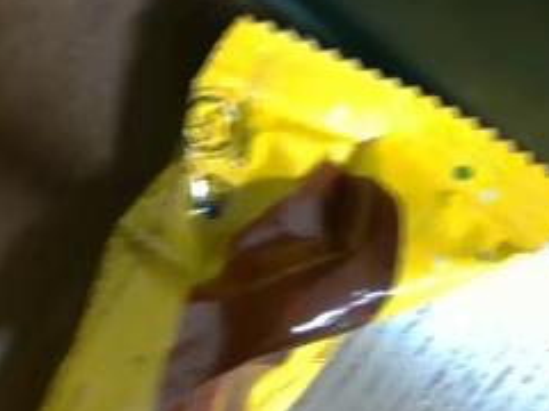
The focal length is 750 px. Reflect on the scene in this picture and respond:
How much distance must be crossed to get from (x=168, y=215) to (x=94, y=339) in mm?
20

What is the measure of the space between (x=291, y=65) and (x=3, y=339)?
2.41 inches

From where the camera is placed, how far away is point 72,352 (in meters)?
0.103

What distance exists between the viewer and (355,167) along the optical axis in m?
0.100

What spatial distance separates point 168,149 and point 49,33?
0.024 m

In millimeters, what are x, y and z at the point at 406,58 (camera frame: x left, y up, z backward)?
(-17, 19, -98)

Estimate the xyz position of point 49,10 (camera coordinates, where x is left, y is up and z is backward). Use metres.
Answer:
(0.031, 0.027, -0.102)

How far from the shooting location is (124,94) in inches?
4.26

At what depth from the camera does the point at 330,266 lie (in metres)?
0.096

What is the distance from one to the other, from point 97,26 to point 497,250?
64 millimetres

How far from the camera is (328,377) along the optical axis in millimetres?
132

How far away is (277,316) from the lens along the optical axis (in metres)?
0.095

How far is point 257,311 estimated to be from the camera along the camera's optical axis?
0.312ft

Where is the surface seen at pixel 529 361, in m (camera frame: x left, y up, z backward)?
(-0.049, -0.030, -0.144)

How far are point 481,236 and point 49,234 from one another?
0.063 m

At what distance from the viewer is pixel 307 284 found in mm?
96

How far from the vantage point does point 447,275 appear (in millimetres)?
102

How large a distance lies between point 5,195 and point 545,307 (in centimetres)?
9.9
